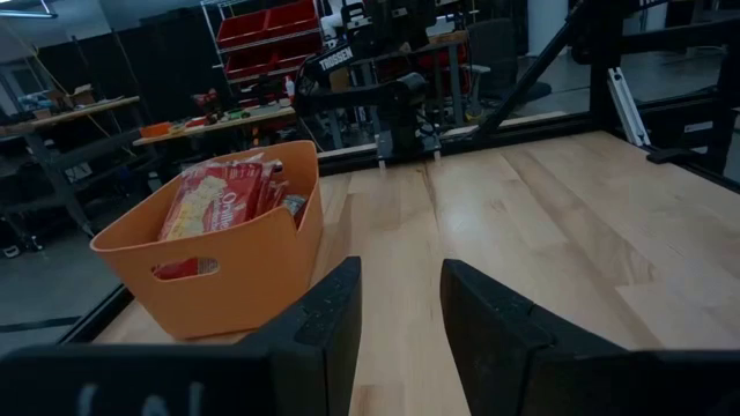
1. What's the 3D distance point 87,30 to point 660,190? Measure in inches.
~205.6 inches
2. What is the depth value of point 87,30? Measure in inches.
~155.2 inches
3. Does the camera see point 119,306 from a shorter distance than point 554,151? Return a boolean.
True
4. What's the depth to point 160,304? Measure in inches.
~13.5 inches
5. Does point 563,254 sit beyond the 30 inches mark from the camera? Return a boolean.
False
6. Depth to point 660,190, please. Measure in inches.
~17.6 inches
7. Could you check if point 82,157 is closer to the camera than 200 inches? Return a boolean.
True
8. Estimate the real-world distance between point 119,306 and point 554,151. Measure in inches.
~26.4 inches
